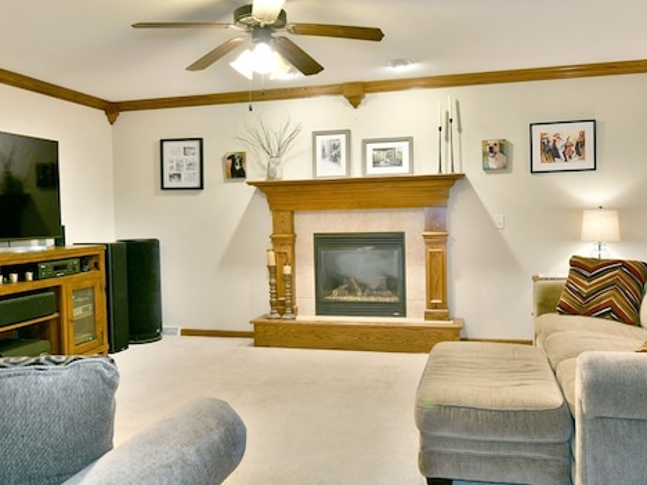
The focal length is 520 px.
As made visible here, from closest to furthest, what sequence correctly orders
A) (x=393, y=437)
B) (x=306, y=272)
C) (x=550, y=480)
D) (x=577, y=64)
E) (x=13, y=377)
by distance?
(x=13, y=377), (x=550, y=480), (x=393, y=437), (x=577, y=64), (x=306, y=272)

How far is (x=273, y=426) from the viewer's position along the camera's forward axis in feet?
9.54

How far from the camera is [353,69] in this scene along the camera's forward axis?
426 cm

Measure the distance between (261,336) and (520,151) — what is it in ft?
9.18

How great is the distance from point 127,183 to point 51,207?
43.3 inches

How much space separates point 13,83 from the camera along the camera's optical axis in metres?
4.28

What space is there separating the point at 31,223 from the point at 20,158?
51 cm

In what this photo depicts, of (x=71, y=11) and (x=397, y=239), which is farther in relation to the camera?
(x=397, y=239)

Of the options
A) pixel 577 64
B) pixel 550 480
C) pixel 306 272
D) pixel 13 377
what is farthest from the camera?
pixel 306 272

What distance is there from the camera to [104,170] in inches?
212

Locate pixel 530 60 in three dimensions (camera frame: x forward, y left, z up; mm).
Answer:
(4009, -1638, 1445)

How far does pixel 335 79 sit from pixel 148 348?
9.69ft

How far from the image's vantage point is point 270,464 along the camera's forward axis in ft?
8.08

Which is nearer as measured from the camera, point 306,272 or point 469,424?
point 469,424

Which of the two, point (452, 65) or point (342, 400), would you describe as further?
point (452, 65)

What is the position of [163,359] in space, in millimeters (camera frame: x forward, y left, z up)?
(4402, 1317, -971)

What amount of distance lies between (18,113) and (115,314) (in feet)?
6.10

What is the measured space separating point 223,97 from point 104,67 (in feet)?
3.93

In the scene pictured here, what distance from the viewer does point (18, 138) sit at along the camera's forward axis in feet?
13.5

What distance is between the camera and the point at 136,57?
3890 mm

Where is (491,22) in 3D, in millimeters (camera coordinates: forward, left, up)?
(3213, -1065, 1393)

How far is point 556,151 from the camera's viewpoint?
4301 millimetres

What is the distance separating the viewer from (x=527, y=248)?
4.42 metres
